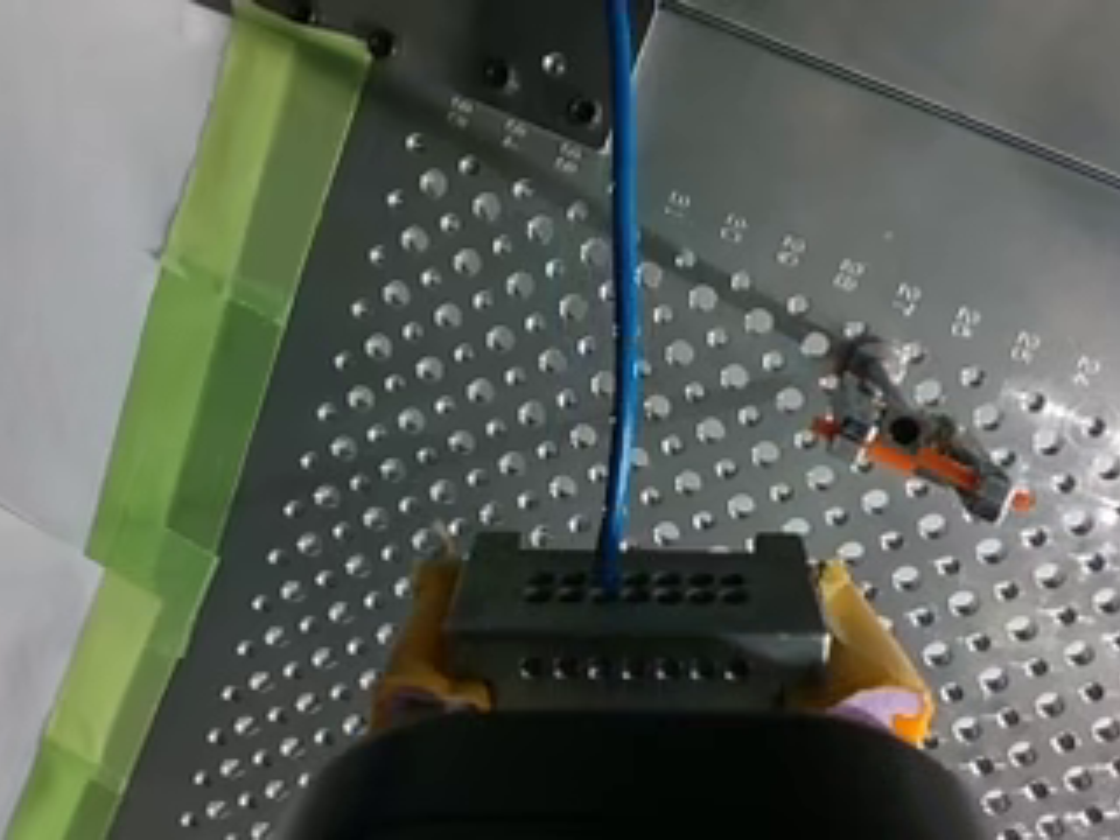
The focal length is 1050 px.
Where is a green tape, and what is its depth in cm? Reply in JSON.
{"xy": [292, 68], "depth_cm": 35.9}
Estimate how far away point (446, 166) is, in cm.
35.7
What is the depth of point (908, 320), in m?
0.341
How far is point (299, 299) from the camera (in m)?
0.375
